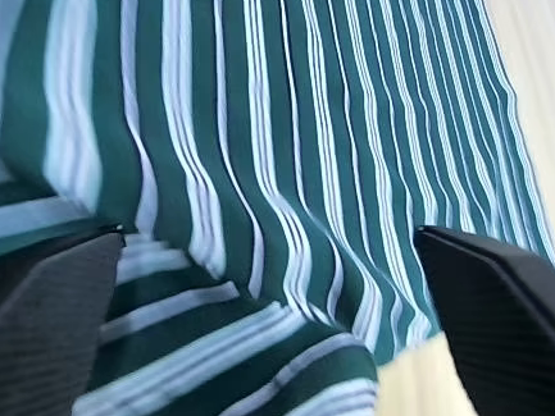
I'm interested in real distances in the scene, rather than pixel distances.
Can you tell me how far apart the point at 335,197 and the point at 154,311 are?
0.307 feet

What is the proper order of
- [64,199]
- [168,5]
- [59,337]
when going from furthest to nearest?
[168,5] → [64,199] → [59,337]

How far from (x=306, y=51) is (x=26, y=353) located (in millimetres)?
178

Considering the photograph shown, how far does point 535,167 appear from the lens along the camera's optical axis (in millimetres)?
325

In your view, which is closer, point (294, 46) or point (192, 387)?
point (192, 387)

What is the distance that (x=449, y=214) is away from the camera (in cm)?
22.7

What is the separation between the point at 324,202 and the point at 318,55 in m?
0.08

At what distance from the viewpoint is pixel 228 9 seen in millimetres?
175

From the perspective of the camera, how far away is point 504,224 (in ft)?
0.86

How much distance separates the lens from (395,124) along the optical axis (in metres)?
0.23

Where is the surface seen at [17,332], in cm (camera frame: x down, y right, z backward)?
(1.9, -4.0, -6.0)

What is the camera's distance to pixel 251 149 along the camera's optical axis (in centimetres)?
15.9

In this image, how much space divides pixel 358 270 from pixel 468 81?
0.22 meters

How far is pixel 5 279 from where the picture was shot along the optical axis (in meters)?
0.06

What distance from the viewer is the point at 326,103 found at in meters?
0.19

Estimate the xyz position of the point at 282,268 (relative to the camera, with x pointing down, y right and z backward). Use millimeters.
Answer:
(22, 2, -142)

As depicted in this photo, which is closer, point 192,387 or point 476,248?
point 476,248

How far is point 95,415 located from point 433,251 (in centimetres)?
9.7

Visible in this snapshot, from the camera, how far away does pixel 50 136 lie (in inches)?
4.61

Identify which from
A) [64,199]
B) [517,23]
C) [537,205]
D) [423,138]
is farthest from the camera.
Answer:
[517,23]

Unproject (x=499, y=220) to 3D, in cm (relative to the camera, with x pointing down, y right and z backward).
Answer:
(0.8, 14.7, -26.1)

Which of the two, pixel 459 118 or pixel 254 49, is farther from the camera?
pixel 459 118

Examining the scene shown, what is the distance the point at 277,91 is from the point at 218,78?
0.097ft
